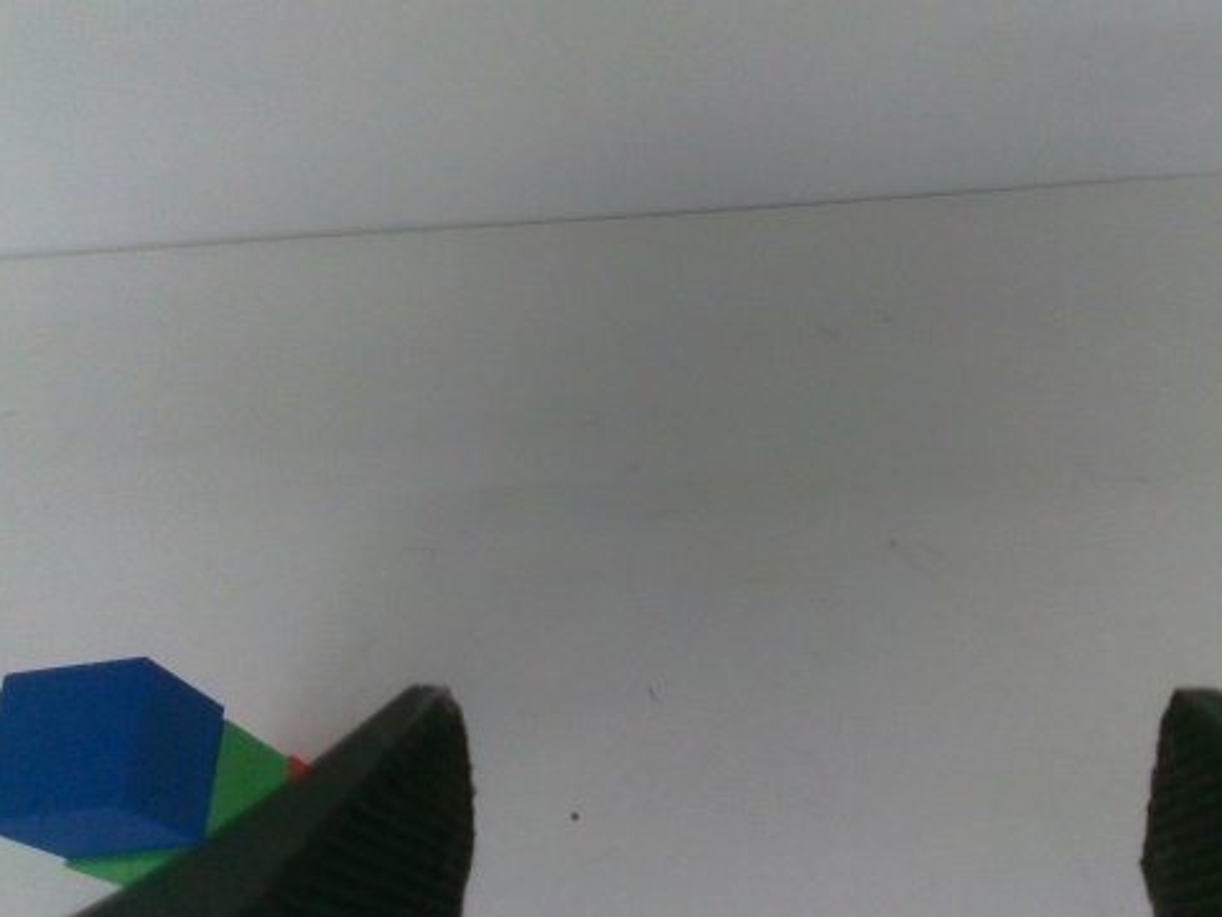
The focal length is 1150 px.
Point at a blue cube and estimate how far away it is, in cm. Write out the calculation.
Pixel: (95, 755)
Endpoints: (82, 855), (114, 661)
Span in the image = √((114 − 82)² + (855 − 661)²) = 197 px
Actual span ≈ 6.6 cm
Depth = focal length × actual span ÷ span in the image = 1150 × 6.6 ÷ 197 = 38.5 cm
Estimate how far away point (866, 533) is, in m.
0.549
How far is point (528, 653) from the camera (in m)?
0.539
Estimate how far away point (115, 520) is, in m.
0.600
